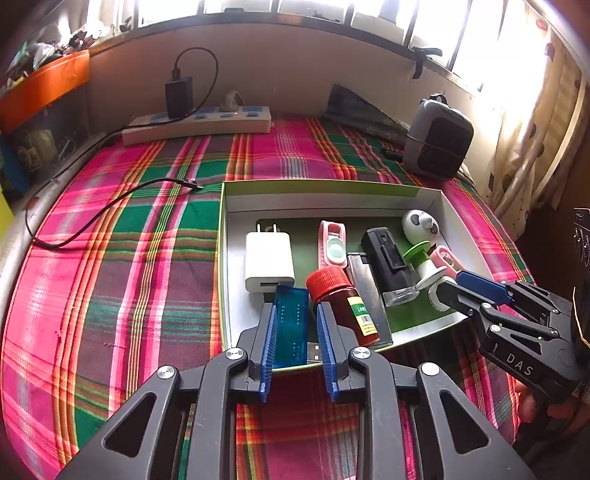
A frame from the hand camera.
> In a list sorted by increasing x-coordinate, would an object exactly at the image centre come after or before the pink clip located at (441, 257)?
before
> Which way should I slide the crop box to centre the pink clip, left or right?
right
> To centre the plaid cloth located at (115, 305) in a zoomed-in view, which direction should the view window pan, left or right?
left
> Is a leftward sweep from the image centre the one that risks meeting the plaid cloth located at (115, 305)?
yes
